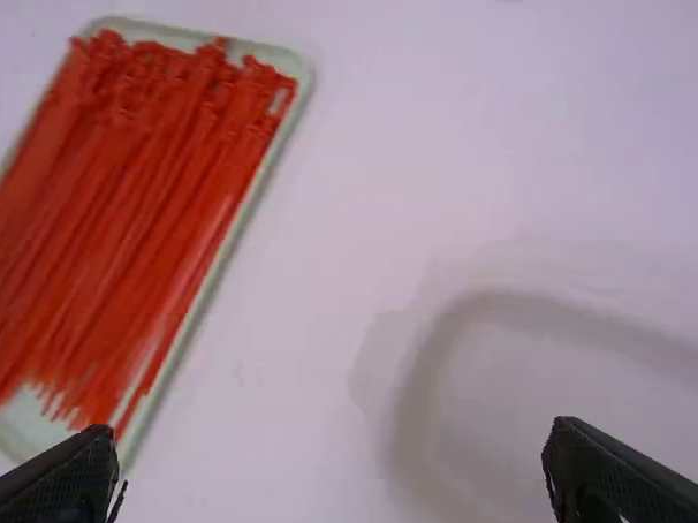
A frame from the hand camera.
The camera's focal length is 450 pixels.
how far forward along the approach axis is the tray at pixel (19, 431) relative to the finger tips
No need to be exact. approximately 18 centimetres
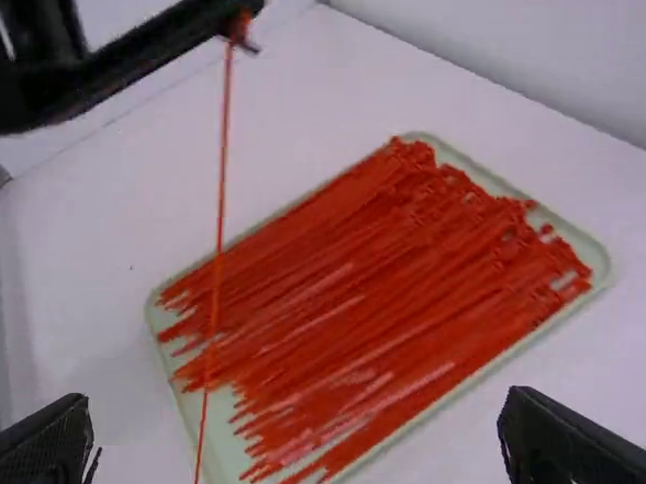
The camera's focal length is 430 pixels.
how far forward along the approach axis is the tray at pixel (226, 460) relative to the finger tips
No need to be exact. approximately 17 centimetres
